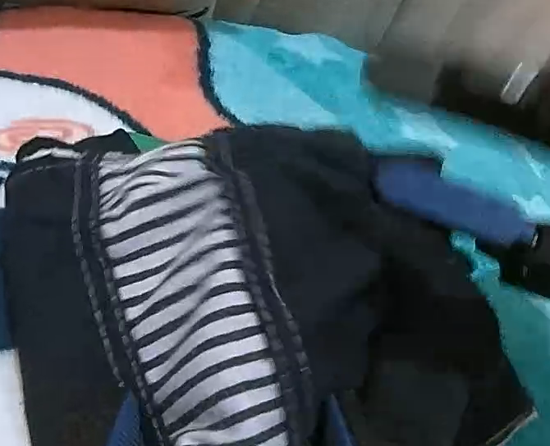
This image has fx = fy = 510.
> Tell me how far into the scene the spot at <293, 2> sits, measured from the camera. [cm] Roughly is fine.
38
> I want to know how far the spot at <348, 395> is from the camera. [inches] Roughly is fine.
4
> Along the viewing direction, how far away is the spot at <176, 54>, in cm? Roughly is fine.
28
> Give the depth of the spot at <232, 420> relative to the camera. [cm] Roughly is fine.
10
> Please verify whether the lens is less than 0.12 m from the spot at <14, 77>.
no
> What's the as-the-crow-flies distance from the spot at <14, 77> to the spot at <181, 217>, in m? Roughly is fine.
0.15
